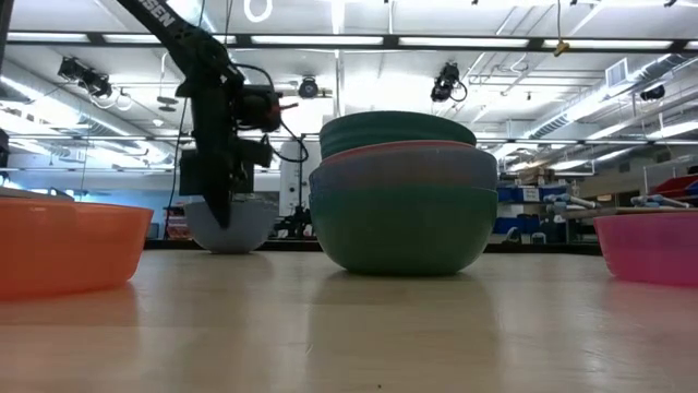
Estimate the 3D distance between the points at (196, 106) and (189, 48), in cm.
7.9
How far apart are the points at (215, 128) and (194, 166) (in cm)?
9.4
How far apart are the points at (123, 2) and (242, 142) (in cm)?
24.6
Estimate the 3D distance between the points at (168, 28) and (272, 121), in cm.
18.9
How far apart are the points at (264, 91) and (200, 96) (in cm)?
10.6
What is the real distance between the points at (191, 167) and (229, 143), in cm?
8.6
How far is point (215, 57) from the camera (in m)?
0.52
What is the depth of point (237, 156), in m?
0.53
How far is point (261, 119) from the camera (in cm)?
56.6
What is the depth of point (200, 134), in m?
0.52
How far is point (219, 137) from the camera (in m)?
0.52
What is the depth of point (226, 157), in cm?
45.4
